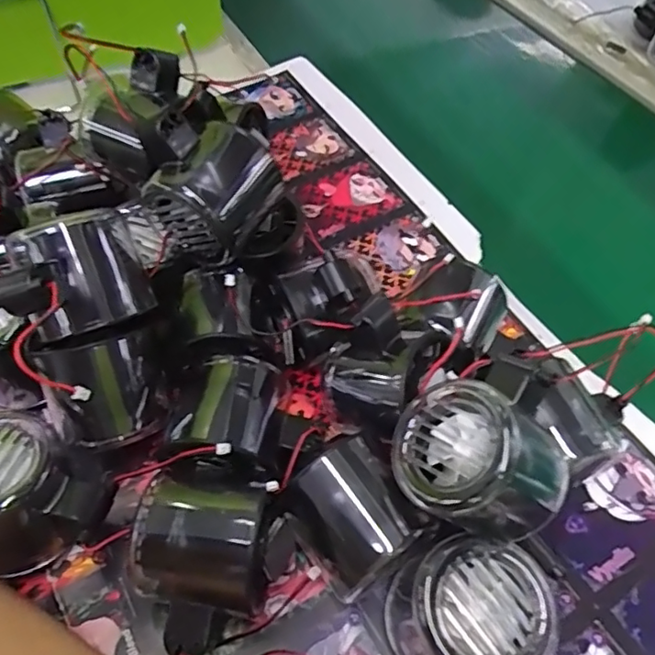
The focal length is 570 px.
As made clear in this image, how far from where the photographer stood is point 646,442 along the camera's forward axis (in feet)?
1.068

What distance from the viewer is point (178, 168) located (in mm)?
284

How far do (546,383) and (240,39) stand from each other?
443 mm

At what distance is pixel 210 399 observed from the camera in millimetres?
284

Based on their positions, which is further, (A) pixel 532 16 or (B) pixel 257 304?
(A) pixel 532 16

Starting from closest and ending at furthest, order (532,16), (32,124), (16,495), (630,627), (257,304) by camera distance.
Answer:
(16,495) < (630,627) < (257,304) < (32,124) < (532,16)

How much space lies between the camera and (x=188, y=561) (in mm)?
244

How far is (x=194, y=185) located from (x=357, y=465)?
155mm

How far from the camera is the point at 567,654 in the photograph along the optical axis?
262 mm

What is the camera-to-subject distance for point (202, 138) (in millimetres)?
292

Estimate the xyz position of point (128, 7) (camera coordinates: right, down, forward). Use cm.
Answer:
(-11.4, -18.4, 33.1)

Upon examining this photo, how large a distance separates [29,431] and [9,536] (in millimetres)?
57

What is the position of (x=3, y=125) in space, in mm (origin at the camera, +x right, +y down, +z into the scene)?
(-223, -139, 396)

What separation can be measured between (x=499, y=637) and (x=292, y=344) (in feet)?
0.556

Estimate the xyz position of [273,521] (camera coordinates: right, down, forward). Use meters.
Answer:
(-0.024, 0.088, 0.261)

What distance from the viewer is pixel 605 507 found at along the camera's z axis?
0.993 ft

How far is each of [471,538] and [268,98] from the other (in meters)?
0.399

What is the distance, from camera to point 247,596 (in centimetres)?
24.2

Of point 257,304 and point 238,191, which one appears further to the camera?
point 257,304

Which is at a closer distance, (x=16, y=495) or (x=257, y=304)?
(x=16, y=495)

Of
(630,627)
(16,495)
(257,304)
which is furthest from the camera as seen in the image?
(257,304)

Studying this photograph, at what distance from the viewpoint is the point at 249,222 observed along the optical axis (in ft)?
1.002

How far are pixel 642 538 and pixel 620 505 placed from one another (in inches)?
0.71
